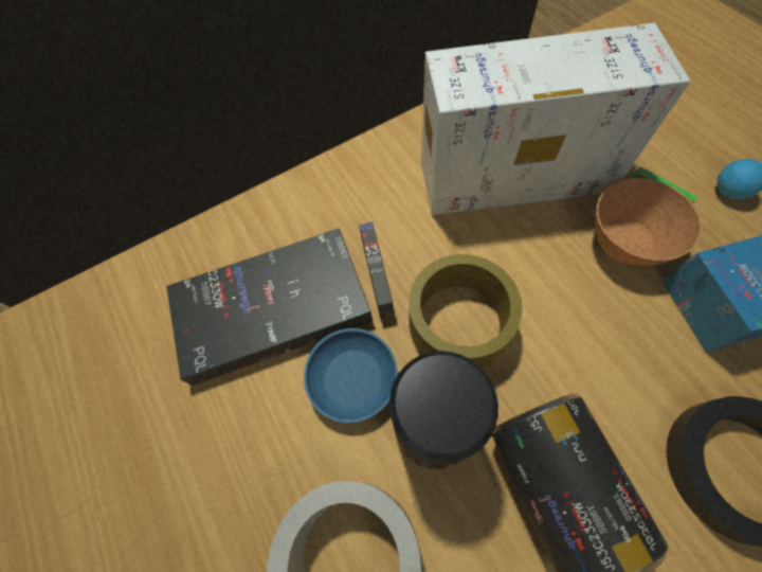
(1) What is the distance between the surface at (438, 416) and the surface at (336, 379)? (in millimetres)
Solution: About 153 millimeters.
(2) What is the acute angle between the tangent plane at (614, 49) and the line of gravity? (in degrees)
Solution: About 90 degrees.
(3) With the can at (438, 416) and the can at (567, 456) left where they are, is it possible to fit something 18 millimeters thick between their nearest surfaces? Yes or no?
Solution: No.
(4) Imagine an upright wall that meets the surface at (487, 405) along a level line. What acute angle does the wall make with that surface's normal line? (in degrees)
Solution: About 2 degrees.
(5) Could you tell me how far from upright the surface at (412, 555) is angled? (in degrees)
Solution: About 90 degrees.
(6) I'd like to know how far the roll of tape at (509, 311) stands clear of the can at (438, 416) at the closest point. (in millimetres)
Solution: About 19 millimeters.
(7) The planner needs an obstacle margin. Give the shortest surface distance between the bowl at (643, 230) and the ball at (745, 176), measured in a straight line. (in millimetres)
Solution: About 71 millimeters.
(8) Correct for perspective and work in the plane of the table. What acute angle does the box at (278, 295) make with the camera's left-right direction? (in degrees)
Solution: About 20 degrees.
